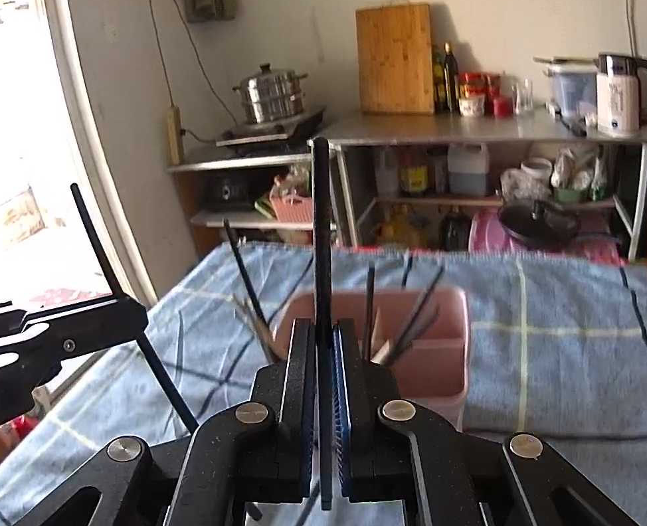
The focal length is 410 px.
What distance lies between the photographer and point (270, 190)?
1.609 meters

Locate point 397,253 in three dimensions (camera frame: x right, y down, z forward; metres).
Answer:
(0.118, -0.015, 0.648)

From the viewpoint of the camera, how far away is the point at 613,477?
253mm

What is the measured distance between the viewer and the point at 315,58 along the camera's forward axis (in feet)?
5.306

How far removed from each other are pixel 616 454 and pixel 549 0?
5.038 feet

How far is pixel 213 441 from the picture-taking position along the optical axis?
0.071m

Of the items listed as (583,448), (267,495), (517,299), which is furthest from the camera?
(517,299)

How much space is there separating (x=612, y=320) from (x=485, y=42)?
1.311 metres

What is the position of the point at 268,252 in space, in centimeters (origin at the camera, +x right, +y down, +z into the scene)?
(-9.8, -1.8, 73.2)

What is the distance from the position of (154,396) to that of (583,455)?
47.5cm

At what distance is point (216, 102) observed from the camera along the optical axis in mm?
1768

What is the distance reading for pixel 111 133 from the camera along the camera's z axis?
4.319 feet

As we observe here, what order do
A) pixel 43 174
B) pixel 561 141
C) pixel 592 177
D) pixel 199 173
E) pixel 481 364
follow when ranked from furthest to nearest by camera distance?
pixel 43 174
pixel 199 173
pixel 592 177
pixel 561 141
pixel 481 364

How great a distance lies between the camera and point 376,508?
30.3 cm

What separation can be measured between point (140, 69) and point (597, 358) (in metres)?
1.668

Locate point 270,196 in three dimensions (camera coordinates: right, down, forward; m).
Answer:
(-0.202, -0.251, 1.524)

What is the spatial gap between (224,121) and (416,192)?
96.9 centimetres

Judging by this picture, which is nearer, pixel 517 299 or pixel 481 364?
pixel 481 364

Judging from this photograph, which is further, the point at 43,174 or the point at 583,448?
the point at 43,174

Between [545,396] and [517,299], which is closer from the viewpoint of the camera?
[545,396]

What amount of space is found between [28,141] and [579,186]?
3655 mm

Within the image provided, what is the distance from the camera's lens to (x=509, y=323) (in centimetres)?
46.3

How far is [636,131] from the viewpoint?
35.35 inches
